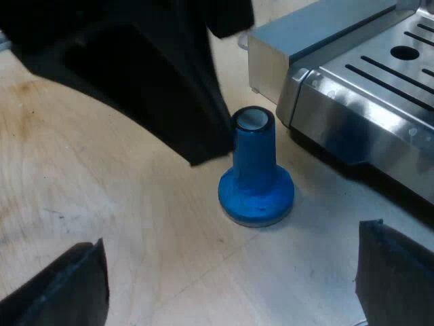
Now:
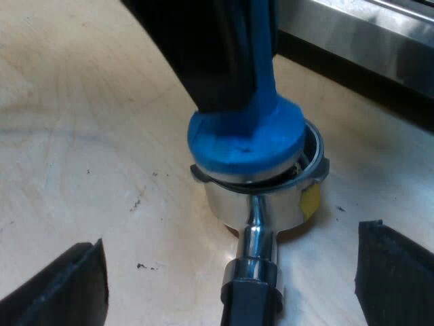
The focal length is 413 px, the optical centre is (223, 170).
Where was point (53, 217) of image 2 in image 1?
out of view
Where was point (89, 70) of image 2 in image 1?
[174, 193]
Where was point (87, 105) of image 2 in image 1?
[173, 242]
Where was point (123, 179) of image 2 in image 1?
out of view
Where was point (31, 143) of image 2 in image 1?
[113, 290]
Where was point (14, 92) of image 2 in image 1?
[95, 213]
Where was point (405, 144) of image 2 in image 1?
out of view
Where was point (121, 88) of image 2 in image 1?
[210, 223]
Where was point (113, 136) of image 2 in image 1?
[203, 292]
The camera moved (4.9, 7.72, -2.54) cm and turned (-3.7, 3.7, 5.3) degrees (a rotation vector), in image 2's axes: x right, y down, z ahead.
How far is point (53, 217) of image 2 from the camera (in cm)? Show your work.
In image 1: out of view, so can't triangulate
Estimated depth ~ 22.7 cm
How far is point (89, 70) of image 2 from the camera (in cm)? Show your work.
In image 1: (174, 193)
Lens distortion: small
Without the rotation = (174, 193) rotated by (3.7, -3.7, -5.3) degrees = (148, 172)
Parallax in y = 172 - 70 = 102 px
Pixels from centre = 172 - 170 = 2 px
Depth = (focal length * move down - pixels from centre * move ahead) / parallax = (413 * 7.72 - 2 * (-2.54)) / 102 = (3188.36 - (-5.08)) / 102 = 3193.44 / 102 = 31.3 cm
